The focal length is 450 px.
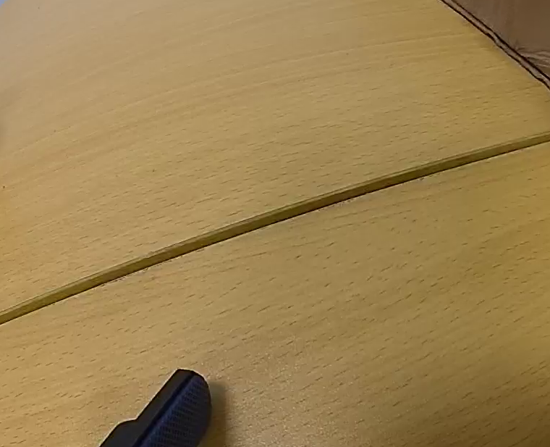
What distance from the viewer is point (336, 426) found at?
104 millimetres

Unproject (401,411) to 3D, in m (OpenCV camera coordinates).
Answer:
(0.030, 0.048, 0.103)

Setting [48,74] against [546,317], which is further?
[48,74]

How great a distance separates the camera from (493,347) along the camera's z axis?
4.19 inches

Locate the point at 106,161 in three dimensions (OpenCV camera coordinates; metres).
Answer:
(-0.079, -0.028, 0.194)

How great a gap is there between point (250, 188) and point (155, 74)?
0.12 m

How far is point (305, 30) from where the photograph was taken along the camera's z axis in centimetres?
23.6

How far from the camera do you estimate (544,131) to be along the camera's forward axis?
0.500 ft

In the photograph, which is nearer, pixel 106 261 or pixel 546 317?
pixel 546 317

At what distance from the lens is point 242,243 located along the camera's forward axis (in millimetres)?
148

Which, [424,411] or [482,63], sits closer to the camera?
[424,411]

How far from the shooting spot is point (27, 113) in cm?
25.3

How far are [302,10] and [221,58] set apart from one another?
0.07 metres

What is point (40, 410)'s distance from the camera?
4.94 inches

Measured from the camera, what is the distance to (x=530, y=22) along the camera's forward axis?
0.535ft

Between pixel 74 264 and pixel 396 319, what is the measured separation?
0.392 feet

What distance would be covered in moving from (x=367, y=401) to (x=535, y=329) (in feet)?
0.17
